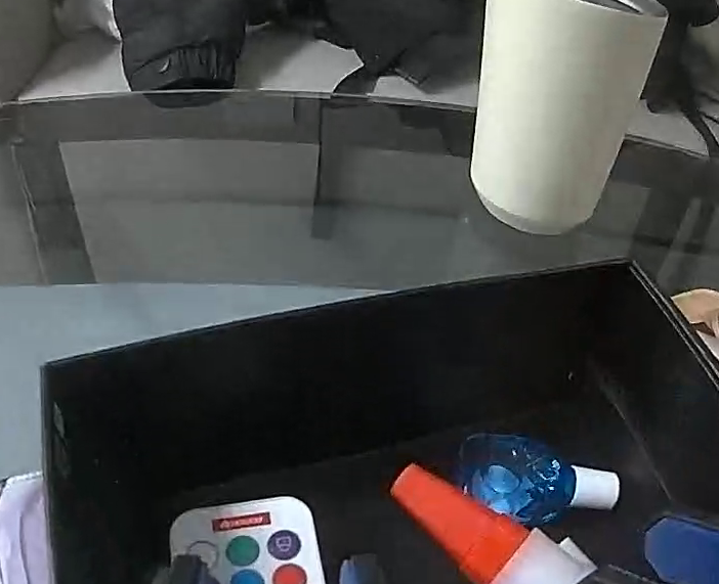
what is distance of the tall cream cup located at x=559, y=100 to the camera 26.2 centimetres
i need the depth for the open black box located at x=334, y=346 16.3 centimetres
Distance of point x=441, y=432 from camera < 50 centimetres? yes
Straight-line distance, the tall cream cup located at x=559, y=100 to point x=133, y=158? 25.8 centimetres
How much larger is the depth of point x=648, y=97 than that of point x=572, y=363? 49.0 centimetres
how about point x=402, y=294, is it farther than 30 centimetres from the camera no
